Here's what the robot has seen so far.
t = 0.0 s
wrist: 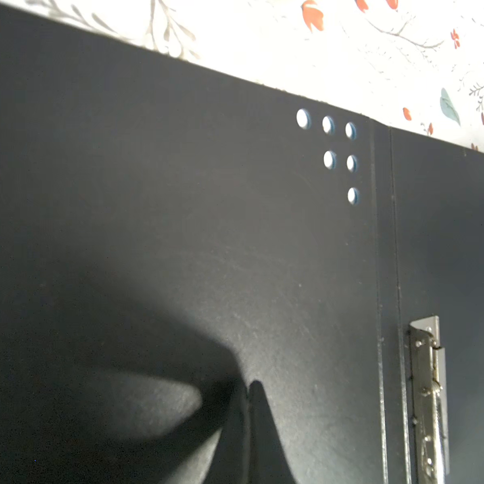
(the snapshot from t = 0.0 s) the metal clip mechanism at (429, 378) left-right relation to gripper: right
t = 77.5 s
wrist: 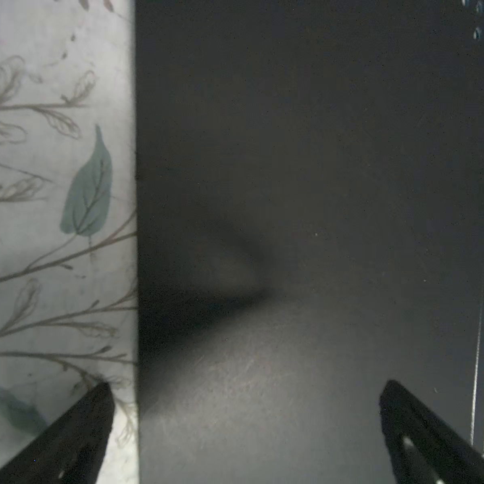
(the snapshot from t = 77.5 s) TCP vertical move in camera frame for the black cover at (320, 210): up
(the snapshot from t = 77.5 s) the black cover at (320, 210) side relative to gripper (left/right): right
